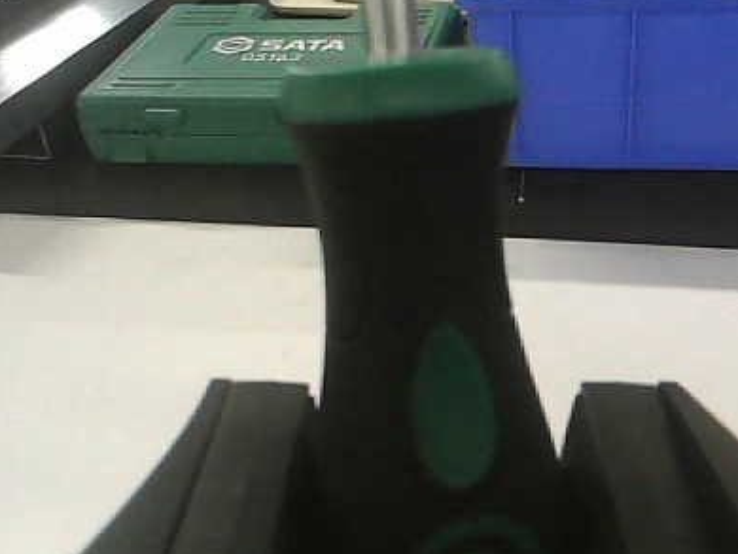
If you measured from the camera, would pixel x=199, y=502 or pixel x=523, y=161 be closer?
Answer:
pixel x=199, y=502
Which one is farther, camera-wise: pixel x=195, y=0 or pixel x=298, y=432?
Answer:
pixel x=195, y=0
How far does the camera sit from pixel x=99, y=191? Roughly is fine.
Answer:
37 in
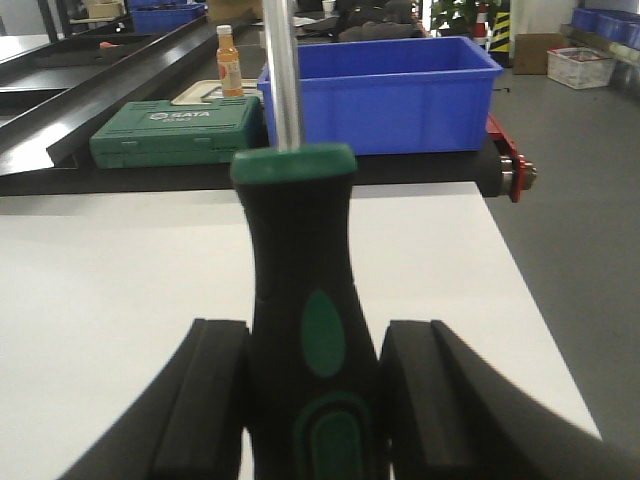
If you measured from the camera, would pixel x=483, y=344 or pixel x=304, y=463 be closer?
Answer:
pixel x=304, y=463
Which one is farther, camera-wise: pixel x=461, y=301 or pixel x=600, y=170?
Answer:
pixel x=600, y=170
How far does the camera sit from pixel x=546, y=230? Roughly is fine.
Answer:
87 in
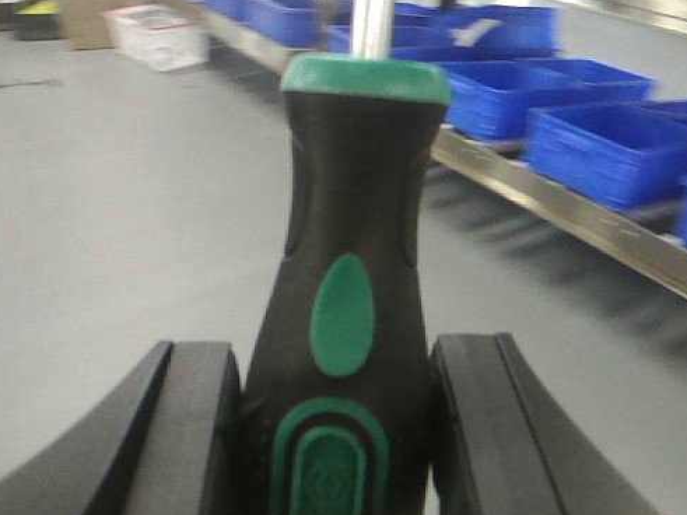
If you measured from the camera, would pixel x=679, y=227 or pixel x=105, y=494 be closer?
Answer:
pixel x=105, y=494
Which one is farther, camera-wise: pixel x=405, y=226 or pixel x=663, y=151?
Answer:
pixel x=663, y=151
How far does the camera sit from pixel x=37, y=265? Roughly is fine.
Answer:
81 in
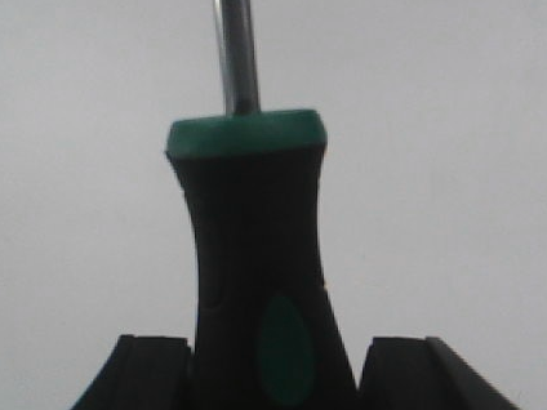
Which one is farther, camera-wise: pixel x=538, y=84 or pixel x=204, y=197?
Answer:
pixel x=538, y=84
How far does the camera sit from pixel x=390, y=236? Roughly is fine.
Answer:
13 in
